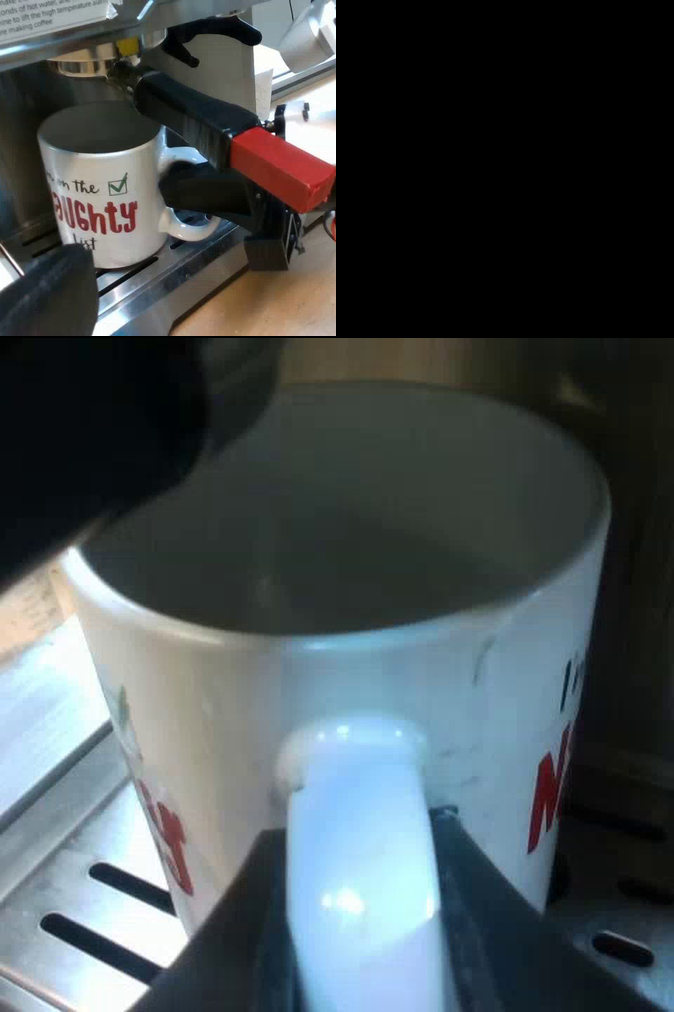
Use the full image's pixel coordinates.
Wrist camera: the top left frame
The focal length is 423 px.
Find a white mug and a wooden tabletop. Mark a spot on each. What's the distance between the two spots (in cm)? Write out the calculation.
White mug: at (100, 189), depth ~ 27.0 cm
Wooden tabletop: at (310, 294), depth ~ 36.4 cm
Gap in the image plane ~ 17.8 cm
Depth gap = 36.4 - 27.0 = 9.4 cm
Straight-line distance = sqrt(gap in the image plane**2 + depth gap**2) = sqrt(17.8**2 + 9.4**2) = 20.1 cm
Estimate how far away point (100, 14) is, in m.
0.191
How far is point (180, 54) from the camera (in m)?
0.305
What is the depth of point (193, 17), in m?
0.229
